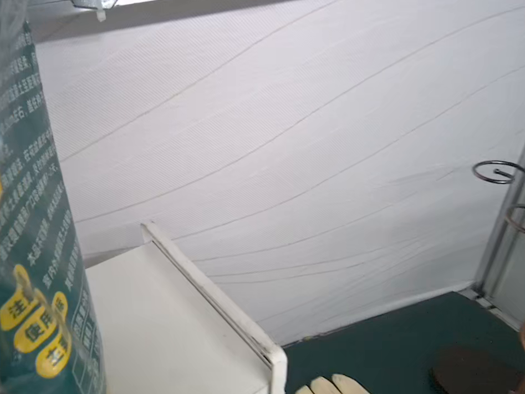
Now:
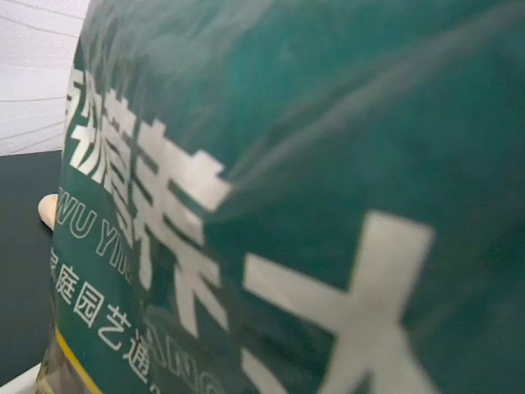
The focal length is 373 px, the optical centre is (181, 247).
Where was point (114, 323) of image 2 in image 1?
out of view
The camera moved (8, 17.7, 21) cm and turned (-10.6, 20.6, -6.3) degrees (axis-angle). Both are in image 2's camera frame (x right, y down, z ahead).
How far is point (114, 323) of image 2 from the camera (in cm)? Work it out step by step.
Same point in image 1: out of view, so can't triangulate
Depth by eye ≈ 11.0 cm
